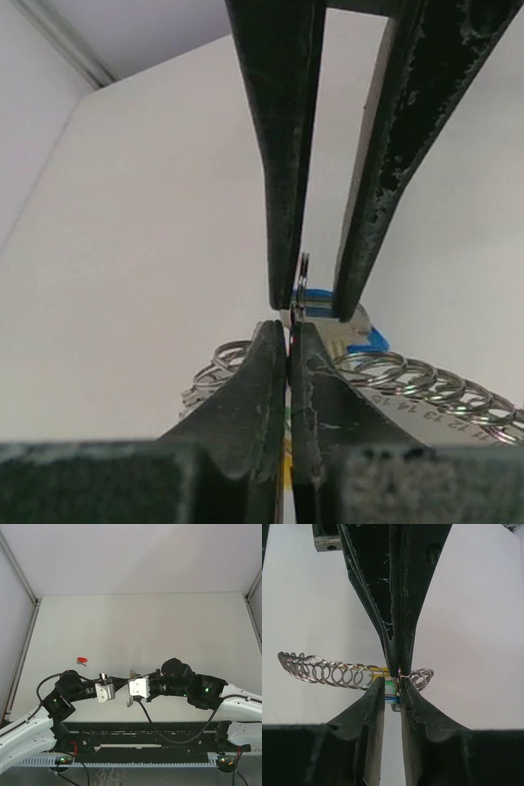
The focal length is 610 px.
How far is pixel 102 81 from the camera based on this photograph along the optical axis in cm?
95.2

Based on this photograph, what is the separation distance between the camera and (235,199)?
576mm

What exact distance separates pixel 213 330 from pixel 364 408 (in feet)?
1.333

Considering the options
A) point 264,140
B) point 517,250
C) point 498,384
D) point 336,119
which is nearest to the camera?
point 264,140

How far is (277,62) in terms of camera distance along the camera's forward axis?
107 millimetres

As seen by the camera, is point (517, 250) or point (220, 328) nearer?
point (517, 250)

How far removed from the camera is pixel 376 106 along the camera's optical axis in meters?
0.114

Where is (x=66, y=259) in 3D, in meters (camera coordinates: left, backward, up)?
(0.216, -0.683, 0.003)

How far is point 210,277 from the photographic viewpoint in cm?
53.1

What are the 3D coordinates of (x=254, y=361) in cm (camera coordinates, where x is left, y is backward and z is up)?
(0.1, -11.4, -1.9)

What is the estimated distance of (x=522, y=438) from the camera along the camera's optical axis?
0.542 ft

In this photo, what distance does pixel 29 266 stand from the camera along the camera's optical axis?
719mm

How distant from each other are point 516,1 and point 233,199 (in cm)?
48.5

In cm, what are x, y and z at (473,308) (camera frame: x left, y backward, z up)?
(-13.4, -37.3, -2.9)

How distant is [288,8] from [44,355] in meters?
0.560

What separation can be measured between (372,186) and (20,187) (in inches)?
30.89

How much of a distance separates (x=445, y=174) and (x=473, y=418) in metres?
0.314

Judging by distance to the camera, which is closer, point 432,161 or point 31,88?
point 432,161

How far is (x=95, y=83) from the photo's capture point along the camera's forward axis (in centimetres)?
95.2

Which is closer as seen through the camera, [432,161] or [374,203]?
[374,203]

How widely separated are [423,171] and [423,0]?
380 mm

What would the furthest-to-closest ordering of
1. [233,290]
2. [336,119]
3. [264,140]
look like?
[336,119]
[233,290]
[264,140]

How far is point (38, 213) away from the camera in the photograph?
788 millimetres
